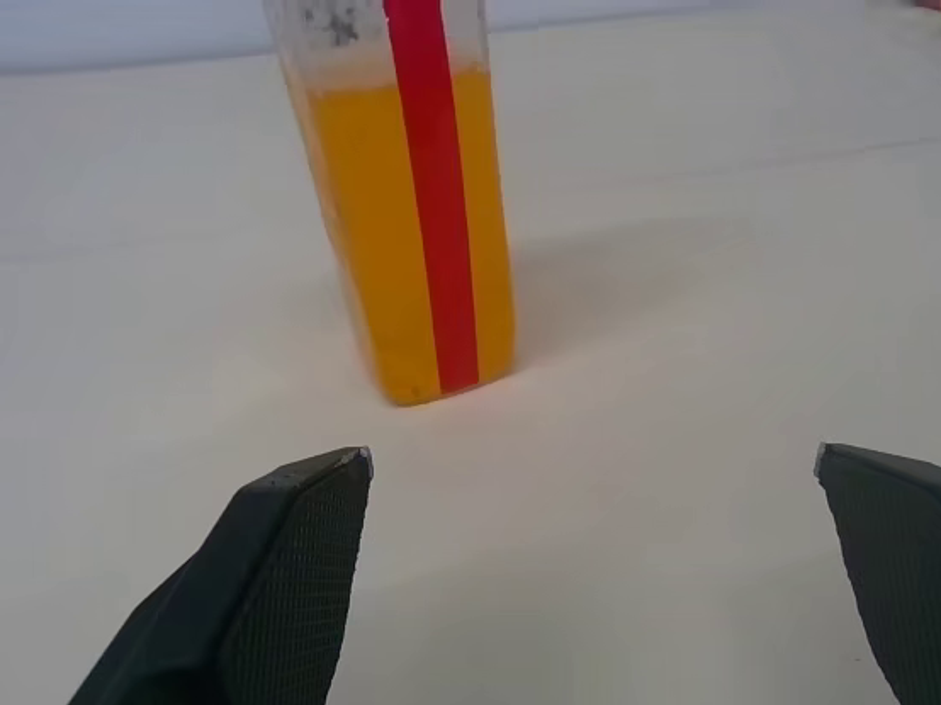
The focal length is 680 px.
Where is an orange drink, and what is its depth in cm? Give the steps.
Position in the image: (403, 236)
Opposite edges: (322, 208), (497, 159)
Apparent span = √((497 − 322)² + (208 − 159)²) = 182 px
True span ≈ 4.5 cm
Distance = focal length × true span / apparent span = 680 × 4.5 / 182 = 16.8 cm
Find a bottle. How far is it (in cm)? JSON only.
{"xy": [413, 203], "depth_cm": 16.7}
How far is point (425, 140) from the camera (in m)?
0.16
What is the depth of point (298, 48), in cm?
14.2
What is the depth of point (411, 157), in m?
0.16
